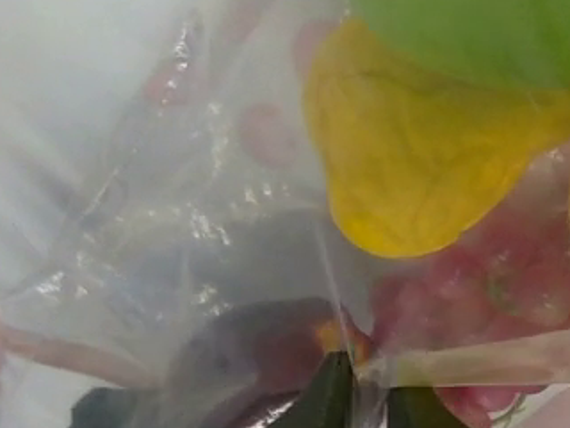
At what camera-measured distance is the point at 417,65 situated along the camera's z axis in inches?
5.96

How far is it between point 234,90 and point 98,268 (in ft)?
0.452

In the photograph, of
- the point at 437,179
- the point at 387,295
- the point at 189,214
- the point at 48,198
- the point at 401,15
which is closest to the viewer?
the point at 401,15

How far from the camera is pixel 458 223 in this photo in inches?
6.49

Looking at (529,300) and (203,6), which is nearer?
(529,300)

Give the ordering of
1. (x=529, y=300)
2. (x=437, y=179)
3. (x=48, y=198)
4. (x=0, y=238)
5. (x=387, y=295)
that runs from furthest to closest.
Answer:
(x=0, y=238), (x=48, y=198), (x=387, y=295), (x=529, y=300), (x=437, y=179)

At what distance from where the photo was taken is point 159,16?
253mm

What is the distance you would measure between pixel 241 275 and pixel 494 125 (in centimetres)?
16.8

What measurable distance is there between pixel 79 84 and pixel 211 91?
66mm

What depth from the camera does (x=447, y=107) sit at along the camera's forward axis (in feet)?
0.505

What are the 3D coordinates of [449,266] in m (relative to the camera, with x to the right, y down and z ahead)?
(0.053, 0.017, 0.218)

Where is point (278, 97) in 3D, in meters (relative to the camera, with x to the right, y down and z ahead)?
(-0.001, -0.039, 0.244)

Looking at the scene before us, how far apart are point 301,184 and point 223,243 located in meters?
0.055

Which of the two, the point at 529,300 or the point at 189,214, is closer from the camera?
the point at 529,300

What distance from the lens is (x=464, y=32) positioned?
133 mm

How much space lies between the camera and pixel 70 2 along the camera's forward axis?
27.2 centimetres

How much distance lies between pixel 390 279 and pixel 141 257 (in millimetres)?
133

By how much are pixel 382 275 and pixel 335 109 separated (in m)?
0.087

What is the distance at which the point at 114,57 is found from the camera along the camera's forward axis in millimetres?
276

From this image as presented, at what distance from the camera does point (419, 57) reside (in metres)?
0.148

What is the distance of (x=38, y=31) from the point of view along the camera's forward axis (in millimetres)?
291

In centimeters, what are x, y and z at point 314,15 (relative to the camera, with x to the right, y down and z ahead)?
(1.0, -6.0, 21.9)

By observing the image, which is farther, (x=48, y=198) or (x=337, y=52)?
(x=48, y=198)
